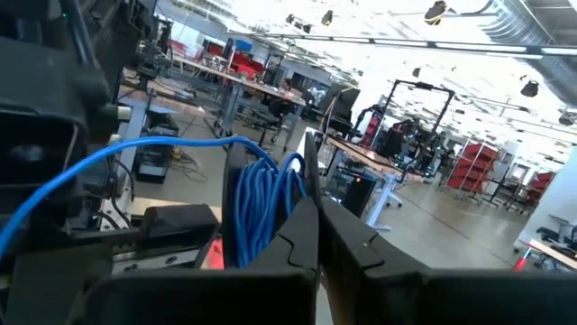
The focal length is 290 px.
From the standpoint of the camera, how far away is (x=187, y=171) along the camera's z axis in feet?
10.52

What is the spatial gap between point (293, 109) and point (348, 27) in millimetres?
1897

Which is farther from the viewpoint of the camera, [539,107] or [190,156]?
[539,107]

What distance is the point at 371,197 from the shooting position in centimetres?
360.1

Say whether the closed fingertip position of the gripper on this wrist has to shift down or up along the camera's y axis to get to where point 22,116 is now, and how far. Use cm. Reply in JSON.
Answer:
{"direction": "up", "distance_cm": 3.4}

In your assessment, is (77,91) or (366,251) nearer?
(366,251)

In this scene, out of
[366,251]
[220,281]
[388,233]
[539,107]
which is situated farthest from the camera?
[539,107]

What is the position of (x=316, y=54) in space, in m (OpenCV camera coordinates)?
(0.552, -1.991, 5.460)

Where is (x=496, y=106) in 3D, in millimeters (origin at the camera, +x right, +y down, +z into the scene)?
(3690, -935, 5056)

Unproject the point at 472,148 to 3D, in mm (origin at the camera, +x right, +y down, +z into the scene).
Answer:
(3528, -218, 5459)

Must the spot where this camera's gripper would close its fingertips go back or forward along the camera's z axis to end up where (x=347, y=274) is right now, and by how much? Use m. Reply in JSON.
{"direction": "back", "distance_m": 0.043}

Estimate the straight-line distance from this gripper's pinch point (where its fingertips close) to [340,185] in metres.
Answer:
3.57

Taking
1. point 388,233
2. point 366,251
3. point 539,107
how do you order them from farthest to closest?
point 539,107
point 388,233
point 366,251

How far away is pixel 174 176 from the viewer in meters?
2.97

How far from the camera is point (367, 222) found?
342.2 centimetres

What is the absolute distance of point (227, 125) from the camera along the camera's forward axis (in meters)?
5.05

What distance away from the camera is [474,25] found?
362.1cm

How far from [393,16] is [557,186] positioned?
365.8 cm

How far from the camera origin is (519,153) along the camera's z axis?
5.10m

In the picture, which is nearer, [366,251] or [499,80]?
[366,251]

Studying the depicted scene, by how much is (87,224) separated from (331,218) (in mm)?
594

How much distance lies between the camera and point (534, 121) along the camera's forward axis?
4.95m

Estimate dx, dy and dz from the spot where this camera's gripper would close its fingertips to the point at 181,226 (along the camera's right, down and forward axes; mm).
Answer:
(-73, 20, 59)

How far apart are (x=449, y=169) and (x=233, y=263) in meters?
6.61

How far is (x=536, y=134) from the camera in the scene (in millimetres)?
4982

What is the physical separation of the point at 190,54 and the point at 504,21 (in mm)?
4293

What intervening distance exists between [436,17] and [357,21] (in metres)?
1.56
